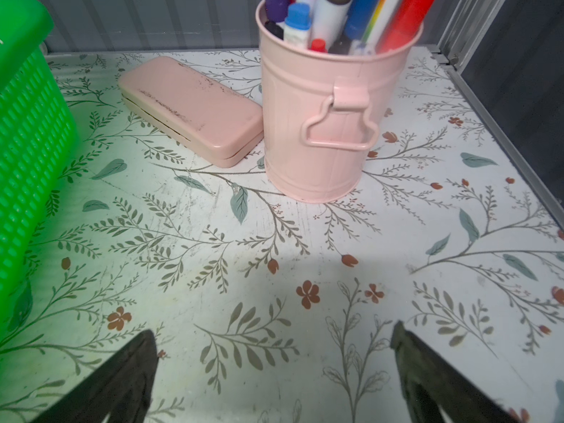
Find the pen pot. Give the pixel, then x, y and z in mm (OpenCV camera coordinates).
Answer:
(317, 117), at (21, -52, 143)

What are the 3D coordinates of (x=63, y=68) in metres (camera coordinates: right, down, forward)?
(-0.287, -0.175, 0.310)

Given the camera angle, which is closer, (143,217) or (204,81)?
(143,217)

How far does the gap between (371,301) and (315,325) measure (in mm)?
43

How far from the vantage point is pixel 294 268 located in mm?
182

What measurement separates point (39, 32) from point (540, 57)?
48.5cm

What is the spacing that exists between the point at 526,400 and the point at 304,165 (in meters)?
0.187

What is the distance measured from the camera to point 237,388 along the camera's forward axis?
0.471ft

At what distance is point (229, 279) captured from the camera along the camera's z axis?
176mm

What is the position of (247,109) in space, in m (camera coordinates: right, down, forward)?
(-0.033, -0.091, 0.229)

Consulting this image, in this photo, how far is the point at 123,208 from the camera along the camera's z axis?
0.204 meters

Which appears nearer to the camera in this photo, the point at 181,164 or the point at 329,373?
the point at 329,373

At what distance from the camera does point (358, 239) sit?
19.4 centimetres

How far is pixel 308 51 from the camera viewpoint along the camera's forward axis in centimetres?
12.0

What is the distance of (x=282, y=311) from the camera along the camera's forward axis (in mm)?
165

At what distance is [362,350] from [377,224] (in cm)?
9.0

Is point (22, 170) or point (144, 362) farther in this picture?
point (22, 170)

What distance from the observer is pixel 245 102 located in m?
0.233
